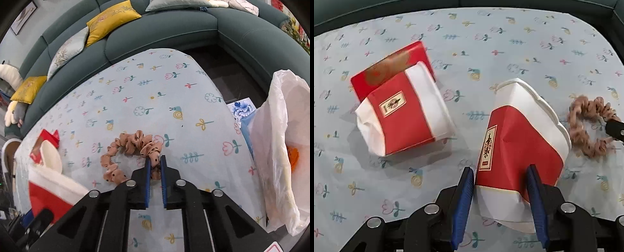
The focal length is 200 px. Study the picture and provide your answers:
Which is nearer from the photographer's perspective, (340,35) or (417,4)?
(340,35)

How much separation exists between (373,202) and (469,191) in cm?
12.6

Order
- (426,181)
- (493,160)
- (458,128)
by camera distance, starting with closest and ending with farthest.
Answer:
(493,160)
(426,181)
(458,128)

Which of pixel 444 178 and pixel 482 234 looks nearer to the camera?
pixel 482 234

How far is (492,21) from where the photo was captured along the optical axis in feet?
0.93

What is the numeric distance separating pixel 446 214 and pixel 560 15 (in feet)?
1.24

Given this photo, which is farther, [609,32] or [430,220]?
[609,32]

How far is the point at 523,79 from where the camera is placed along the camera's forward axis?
0.23 meters

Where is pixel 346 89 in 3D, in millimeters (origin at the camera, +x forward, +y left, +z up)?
(232, 172, 48)

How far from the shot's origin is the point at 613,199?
16.0 cm

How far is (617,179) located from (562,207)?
0.533 feet

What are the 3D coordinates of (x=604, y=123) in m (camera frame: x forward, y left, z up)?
(0.200, -0.164, 0.002)

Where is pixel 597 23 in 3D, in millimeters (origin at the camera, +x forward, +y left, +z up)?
(705, -598, 496)

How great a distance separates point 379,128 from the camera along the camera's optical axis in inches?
6.99

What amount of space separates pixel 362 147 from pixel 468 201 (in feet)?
0.51

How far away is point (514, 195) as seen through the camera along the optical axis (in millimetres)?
98

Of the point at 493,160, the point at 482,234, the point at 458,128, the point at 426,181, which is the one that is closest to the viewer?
the point at 493,160

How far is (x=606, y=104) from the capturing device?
7.56 inches

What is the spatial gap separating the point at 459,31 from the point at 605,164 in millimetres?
267

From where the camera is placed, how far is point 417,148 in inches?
7.68

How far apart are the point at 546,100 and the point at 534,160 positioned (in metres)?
0.12

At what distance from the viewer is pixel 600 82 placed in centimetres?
22.7

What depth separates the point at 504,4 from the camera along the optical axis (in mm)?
630
